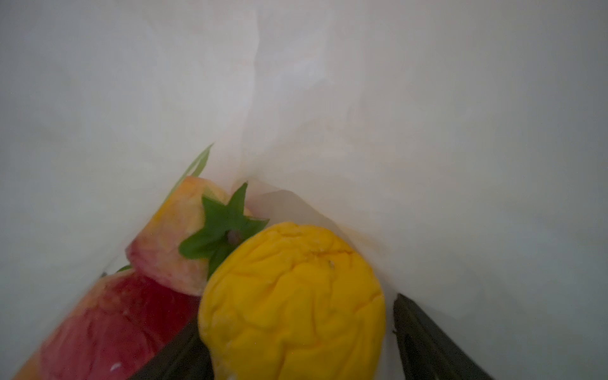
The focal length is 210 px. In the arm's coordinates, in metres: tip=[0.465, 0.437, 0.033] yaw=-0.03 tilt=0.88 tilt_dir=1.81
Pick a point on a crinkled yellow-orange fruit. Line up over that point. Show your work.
Crinkled yellow-orange fruit: at (292, 319)
Where the gripper would land: (308, 306)
Gap right in the picture ≈ 0.006 m, after correcting for the viewing angle (in raw pixels, the point is left of the landing spot)
Gap up in the picture ≈ 0.000 m
Picture right, in the arm's axes = (cos(yaw), sin(yaw)) = (cos(-0.03), sin(-0.03)) = (1.000, -0.030)
Picture up, in the arm's axes = (-sin(yaw), cos(yaw)) = (0.030, 1.000)
Move = gap right × picture right + gap up × picture up = 0.006 × (1.000, -0.030) + 0.000 × (0.030, 1.000) = (0.006, 0.000) m
New position = tip + move = (0.465, 0.437) + (0.006, 0.000) = (0.471, 0.437) m
Distance to move = √(0.006² + 0.000²) = 0.006 m
Lined up already (within 0.02 m)? 0.006 < 0.02, so yes
